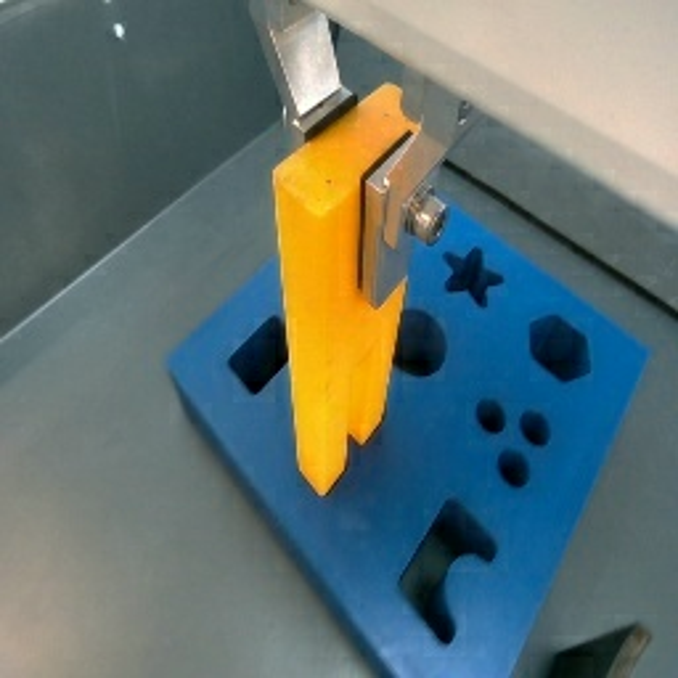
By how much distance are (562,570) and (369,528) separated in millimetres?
134

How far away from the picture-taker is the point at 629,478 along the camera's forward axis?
0.929 ft

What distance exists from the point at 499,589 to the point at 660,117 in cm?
19.1

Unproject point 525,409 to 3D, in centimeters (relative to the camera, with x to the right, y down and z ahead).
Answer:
(11.8, 3.2, 25.1)

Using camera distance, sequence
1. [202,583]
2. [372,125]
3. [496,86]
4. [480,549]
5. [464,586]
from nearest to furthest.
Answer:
[496,86] → [372,125] → [464,586] → [480,549] → [202,583]

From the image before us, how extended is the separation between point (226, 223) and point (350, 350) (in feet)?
0.87

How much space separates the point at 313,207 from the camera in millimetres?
112

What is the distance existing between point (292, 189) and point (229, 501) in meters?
0.20

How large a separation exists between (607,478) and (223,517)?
26.2 centimetres

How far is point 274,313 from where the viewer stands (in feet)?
0.92

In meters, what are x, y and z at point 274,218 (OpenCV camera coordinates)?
(-0.055, -0.086, 0.396)

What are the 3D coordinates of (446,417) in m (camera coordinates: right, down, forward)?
(0.069, 0.035, 0.247)

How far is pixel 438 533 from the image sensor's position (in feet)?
0.85

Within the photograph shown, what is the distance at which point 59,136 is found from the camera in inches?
12.55

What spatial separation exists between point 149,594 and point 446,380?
20.5cm

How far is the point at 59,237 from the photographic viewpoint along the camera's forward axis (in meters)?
0.34

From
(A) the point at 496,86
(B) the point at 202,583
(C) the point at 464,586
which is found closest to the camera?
(A) the point at 496,86

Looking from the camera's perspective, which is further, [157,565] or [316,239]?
[157,565]

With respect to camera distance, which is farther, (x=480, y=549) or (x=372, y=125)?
(x=480, y=549)

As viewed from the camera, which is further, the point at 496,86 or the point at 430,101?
the point at 430,101

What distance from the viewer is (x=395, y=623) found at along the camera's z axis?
0.646ft

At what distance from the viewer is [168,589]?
247mm

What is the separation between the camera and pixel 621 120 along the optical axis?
0.199ft
